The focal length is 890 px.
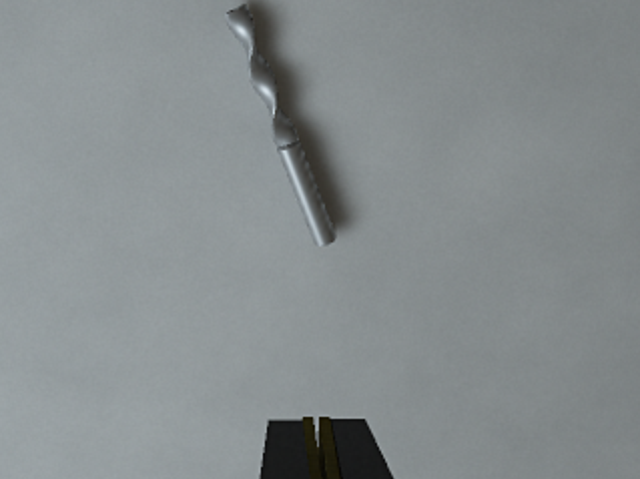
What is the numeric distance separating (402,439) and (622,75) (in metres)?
0.140

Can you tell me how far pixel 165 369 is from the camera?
0.959ft

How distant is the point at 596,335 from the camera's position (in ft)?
1.006

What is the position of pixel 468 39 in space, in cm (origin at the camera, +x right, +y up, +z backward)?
(4.3, 5.9, -26.2)

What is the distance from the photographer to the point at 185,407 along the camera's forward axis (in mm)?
299

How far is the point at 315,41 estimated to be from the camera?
0.256 metres

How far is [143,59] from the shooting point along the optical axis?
252 millimetres

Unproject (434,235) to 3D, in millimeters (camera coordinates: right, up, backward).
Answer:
(36, 1, -285)

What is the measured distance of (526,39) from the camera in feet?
0.866

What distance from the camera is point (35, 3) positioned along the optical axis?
242 millimetres

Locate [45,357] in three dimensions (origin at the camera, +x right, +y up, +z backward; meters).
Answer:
(-0.089, -0.039, -0.285)

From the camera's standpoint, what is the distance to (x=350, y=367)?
30.0cm

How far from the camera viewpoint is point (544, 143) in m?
0.277

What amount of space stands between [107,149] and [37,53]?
34 mm
